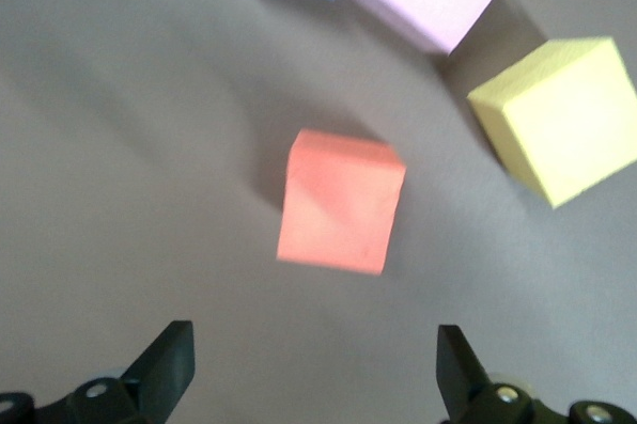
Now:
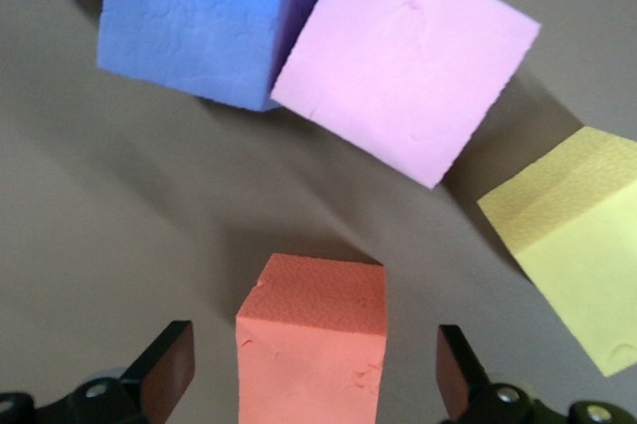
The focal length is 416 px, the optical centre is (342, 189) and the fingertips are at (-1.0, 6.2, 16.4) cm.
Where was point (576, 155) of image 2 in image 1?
[544, 54]
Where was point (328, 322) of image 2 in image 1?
[359, 159]
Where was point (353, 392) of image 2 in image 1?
[373, 218]
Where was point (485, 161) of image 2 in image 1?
[476, 63]
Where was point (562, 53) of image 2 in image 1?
out of view
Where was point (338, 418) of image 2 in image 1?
[359, 240]
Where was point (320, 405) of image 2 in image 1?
[346, 229]
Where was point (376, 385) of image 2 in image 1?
[392, 212]
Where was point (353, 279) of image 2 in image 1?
[370, 145]
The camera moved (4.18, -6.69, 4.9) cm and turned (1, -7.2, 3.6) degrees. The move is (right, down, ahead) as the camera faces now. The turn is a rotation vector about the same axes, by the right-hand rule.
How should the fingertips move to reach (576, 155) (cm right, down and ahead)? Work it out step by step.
Match in image 1: (544, 54)
Lens distortion: small
With the camera's turn undone = (544, 54) rotated by (-1, 7.2, -3.6) degrees = (602, 38)
Shift in y = 38 - 155 = -117 px
Pixels from centre = 38 - 189 = -151 px
Depth = (focal length * move down - pixels from centre * move ahead) / shift = (416 * (-6.69) - (-151) * 4.9) / (-117) = (-2783.04 - (-739.9)) / (-117) = -2043.14 / (-117) = 17.5 cm
Right of the camera = (x - centre x) * depth / focal length = (576 - 342) * 17.5 / 416 = 9.8 cm
Down from the camera = (y - centre y) * depth / focal length = (155 - 189) * 17.5 / 416 = -1.4 cm
Offset = (right, down, depth) - fingertips = (9.8, -1.4, 17.5) - (-1.0, 6.2, 16.4) = (10.8, -7.6, 1.1) cm
Between the fingers? no
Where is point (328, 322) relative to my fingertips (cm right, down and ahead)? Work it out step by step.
Match in image 1: (359, 159)
Lens distortion: small
With the camera's turn undone = (359, 159) rotated by (-1, 7.2, -3.6) degrees = (410, 163)
Shift in y = 163 - 322 = -159 px
Pixels from centre = 163 - 189 = -26 px
Depth = (focal length * move down - pixels from centre * move ahead) / shift = (416 * (-6.69) - (-26) * 4.9) / (-159) = (-2783.04 - (-127.4)) / (-159) = -2655.64 / (-159) = 16.7 cm
Right of the camera = (x - centre x) * depth / focal length = (328 - 342) * 16.7 / 416 = -0.6 cm
Down from the camera = (y - centre y) * depth / focal length = (322 - 189) * 16.7 / 416 = 5.3 cm
Offset = (right, down, depth) - fingertips = (-0.6, 5.3, 16.7) - (-1.0, 6.2, 16.4) = (0.4, -0.9, 0.3) cm
Between the fingers? yes
